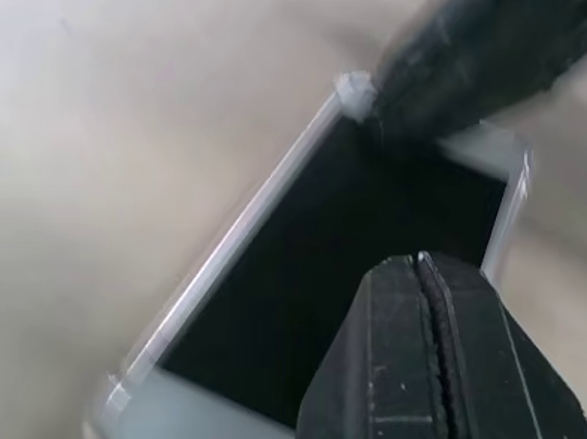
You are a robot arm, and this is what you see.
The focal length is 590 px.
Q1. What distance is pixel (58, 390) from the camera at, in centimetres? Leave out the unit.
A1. 10.6

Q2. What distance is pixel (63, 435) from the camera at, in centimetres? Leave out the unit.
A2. 10.1

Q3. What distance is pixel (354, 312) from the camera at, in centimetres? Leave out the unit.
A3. 7.5

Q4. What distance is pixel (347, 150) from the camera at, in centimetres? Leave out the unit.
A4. 15.3

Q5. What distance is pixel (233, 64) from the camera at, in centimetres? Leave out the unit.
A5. 17.1

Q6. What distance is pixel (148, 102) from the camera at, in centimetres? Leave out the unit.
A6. 15.7

